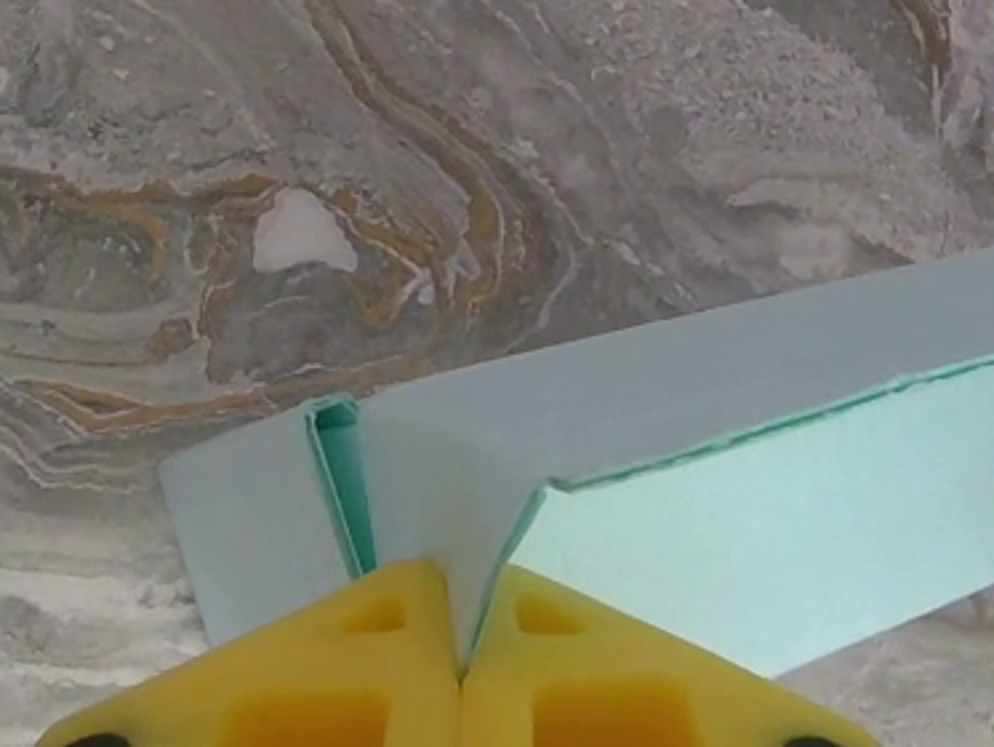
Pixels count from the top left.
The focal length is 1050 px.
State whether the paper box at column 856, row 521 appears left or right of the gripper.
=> right
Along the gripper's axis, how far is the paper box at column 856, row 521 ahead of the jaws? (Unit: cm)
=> 4.9 cm
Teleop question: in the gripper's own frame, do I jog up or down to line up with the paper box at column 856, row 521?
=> down
